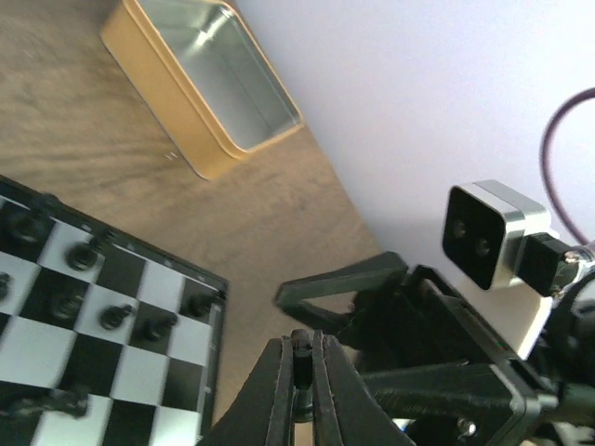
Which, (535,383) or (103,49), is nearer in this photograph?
(535,383)

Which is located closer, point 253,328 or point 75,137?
point 75,137

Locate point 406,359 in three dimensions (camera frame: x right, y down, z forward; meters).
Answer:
(0.059, 0.075, 0.203)

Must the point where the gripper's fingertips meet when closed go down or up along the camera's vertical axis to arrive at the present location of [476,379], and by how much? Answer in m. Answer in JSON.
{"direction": "down", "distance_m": 0.027}

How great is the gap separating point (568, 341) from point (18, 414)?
0.960 feet

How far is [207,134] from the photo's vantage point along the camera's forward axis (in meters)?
0.348

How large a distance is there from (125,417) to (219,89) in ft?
1.262

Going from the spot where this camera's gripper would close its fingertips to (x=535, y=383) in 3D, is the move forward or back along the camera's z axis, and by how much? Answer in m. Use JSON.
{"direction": "forward", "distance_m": 0.059}

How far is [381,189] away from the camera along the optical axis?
0.682 meters

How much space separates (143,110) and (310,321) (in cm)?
27.2

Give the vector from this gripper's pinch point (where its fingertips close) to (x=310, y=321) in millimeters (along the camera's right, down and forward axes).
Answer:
(5, 21, 115)

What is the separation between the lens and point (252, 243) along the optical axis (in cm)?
39.7

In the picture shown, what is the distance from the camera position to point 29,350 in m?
0.192

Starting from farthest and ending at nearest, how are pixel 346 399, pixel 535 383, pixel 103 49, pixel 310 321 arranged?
pixel 103 49, pixel 310 321, pixel 535 383, pixel 346 399

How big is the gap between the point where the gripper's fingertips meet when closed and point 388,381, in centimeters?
6.5

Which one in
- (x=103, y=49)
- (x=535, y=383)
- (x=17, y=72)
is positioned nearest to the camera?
(x=535, y=383)

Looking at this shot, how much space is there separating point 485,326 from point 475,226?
5.2 centimetres

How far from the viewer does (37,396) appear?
0.187 meters

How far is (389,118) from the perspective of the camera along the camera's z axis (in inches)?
24.97

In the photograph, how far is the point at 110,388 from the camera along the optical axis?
0.215 m

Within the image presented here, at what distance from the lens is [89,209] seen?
0.880 feet

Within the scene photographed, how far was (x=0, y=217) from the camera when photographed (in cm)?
20.7

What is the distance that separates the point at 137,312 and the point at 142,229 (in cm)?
7.8

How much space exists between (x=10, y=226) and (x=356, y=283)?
0.654 ft

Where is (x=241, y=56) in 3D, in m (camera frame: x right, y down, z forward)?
(-0.081, -0.230, 0.490)

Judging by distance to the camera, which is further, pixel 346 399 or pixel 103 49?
pixel 103 49

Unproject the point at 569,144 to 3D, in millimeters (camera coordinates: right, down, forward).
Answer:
(403, -122, 541)
